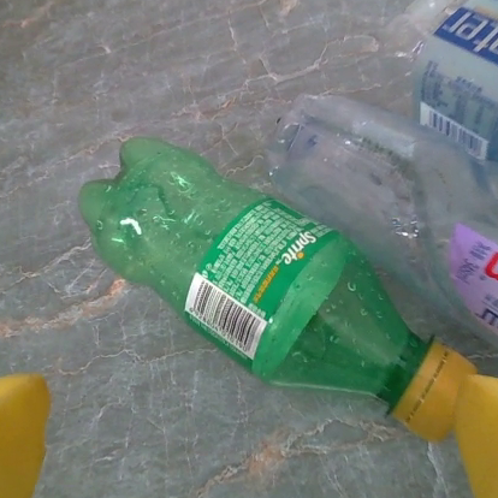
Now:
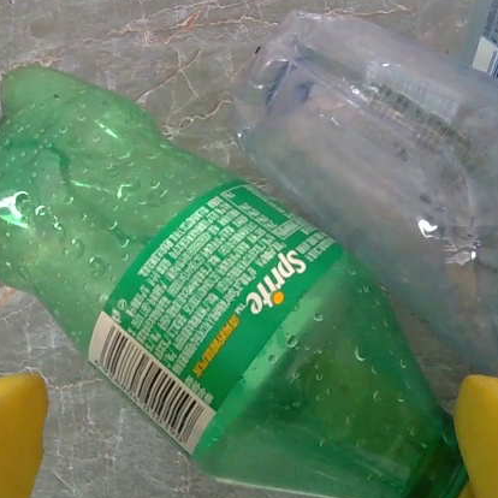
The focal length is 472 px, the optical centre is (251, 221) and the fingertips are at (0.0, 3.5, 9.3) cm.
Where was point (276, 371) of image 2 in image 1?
[301, 294]
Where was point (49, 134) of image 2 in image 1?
[156, 176]
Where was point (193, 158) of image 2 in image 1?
[242, 186]
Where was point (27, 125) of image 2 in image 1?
[143, 170]
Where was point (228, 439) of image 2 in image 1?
[276, 341]
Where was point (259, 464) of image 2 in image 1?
[298, 366]
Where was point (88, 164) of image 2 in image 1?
[180, 192]
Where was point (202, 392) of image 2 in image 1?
[259, 311]
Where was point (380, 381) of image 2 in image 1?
[365, 304]
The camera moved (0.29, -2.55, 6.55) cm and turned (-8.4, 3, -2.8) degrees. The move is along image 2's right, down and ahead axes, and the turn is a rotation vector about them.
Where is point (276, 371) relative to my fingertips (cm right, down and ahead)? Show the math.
In image 1: (301, 294)
Lens distortion: small
With the camera's turn undone = (301, 294) rotated by (8.4, -3, 2.8) degrees = (274, 226)
Disparity in y = 226 − 371 = -145 px
Pixels from centre = 226 − 221 = 5 px
Depth = (focal length × move down − pixels from centre × move ahead) ÷ disparity = (472 × (-2.55) − 5 × 6.55) ÷ (-145) = (-1203.6 − 32.75) ÷ (-145) = -1236.35 ÷ (-145) = 8.5 cm
Right of the camera = (x − centre x) × depth ÷ focal length = (276 − 251) × 8.5 ÷ 472 = 0.5 cm
Down from the camera = (y − centre y) × depth ÷ focal length = (371 − 221) × 8.5 ÷ 472 = 2.7 cm
From the fingertips = (right, down, depth) − fingertips = (0.5, 2.7, 8.5) − (0.0, 3.5, 9.3) = (0.5, -0.8, -0.8) cm
Would the fingertips close on that exact spot? maybe
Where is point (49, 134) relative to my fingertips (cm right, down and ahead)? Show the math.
In image 1: (156, 176)
Lens distortion: small
With the camera's turn undone = (156, 176) rotated by (8.4, -3, 2.8) degrees = (131, 98)
Disparity in x = 131 − 49 = 82 px
Pixels from centre = 131 − 251 = -120 px
Depth = (focal length × move right − pixels from centre × move ahead) ÷ disparity = (472 × 0.29 − (-120) × 6.55) ÷ 82 = (136.88 − (-786)) ÷ 82 = 922.88 ÷ 82 = 11.3 cm
Right of the camera = (x − centre x) × depth ÷ focal length = (49 − 251) × 11.3 ÷ 472 = -4.8 cm
Down from the camera = (y − centre y) × depth ÷ focal length = (134 − 221) × 11.3 ÷ 472 = -2.1 cm
From the fingertips = (right, down, depth) − fingertips = (-4.8, -2.1, 11.3) − (0.0, 3.5, 9.3) = (-4.8, -5.6, 2.0) cm
Would the fingertips close on that exact spot? no
